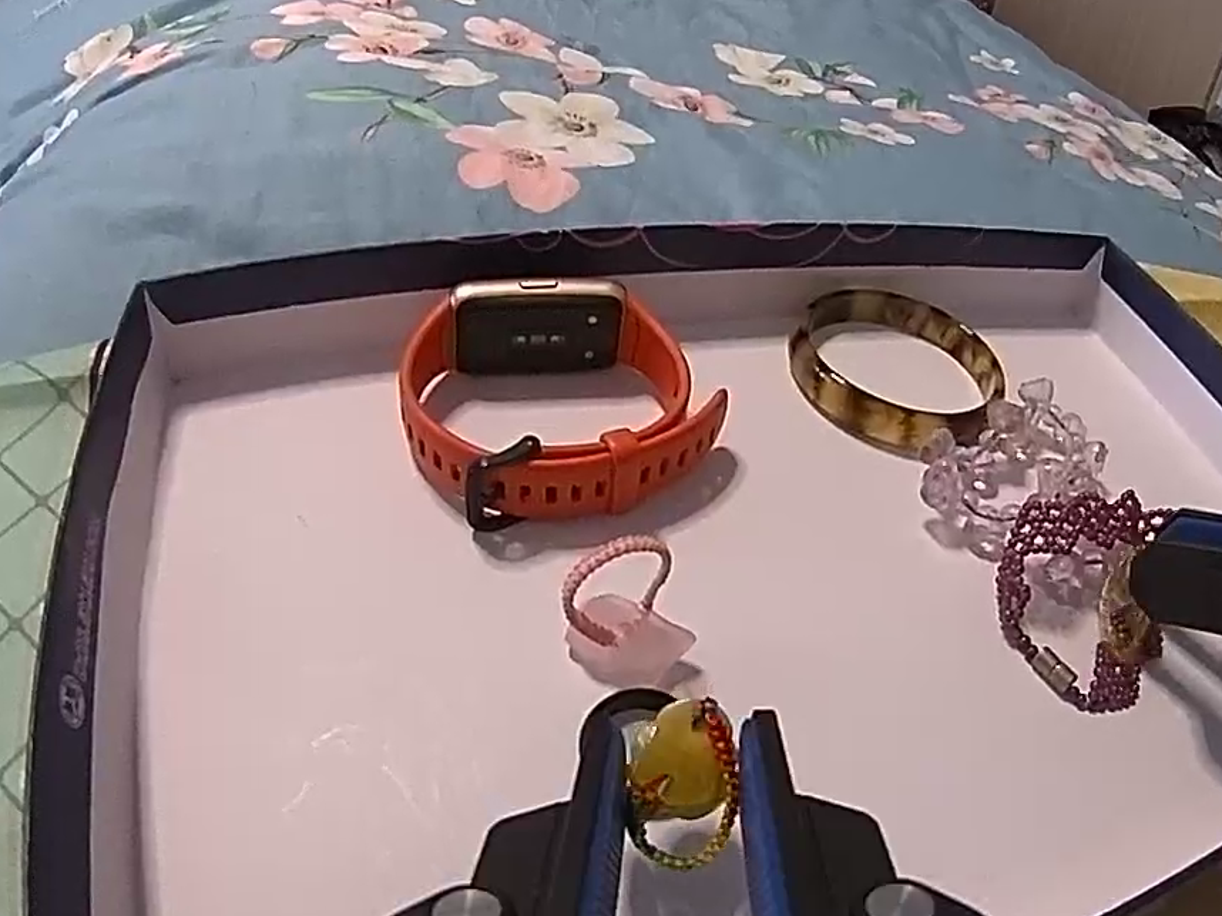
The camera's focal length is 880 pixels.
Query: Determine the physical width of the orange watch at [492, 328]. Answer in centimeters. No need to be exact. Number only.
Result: 7
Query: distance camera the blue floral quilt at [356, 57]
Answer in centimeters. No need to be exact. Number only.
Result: 47
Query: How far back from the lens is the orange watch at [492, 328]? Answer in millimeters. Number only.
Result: 203
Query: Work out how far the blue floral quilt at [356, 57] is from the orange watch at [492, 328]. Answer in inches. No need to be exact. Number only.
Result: 15
